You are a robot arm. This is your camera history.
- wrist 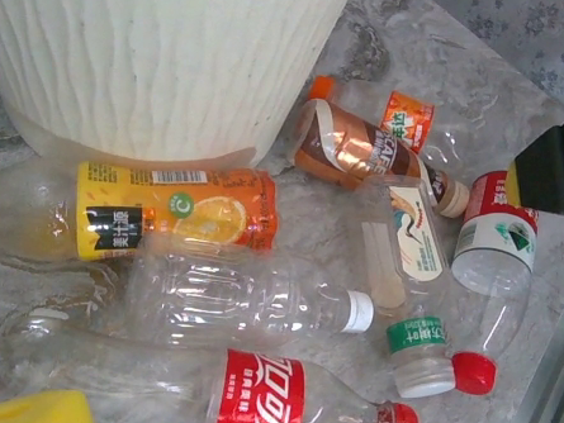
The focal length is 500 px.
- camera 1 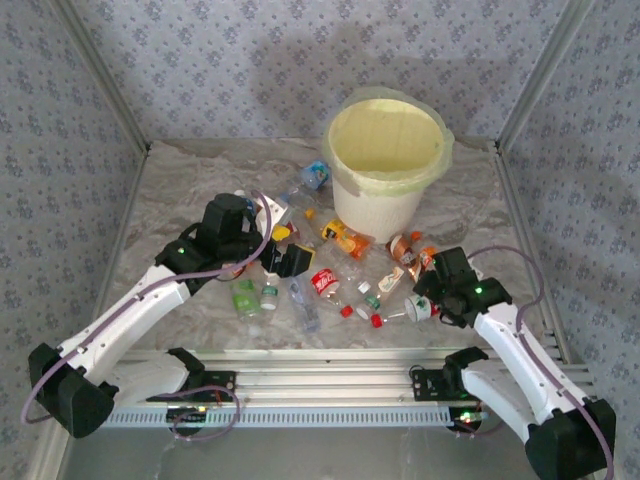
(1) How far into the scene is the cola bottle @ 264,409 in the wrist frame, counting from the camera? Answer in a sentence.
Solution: The distance from the camera to the cola bottle @ 264,409 in the wrist frame is 10 inches.
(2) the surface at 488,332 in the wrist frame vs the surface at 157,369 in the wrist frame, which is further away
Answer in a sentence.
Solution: As for the surface at 488,332 in the wrist frame and the surface at 157,369 in the wrist frame, the farther away is the surface at 488,332 in the wrist frame.
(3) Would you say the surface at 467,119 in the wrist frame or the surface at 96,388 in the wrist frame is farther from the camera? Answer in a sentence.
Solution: Given the surface at 467,119 in the wrist frame and the surface at 96,388 in the wrist frame, the farther one from the lens is the surface at 467,119 in the wrist frame.
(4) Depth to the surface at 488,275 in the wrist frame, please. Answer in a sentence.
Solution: In camera coordinates, the surface at 488,275 in the wrist frame has a depth of 15 inches.
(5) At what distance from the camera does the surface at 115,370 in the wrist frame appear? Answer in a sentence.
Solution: The camera is separated from the surface at 115,370 in the wrist frame by 12 inches.
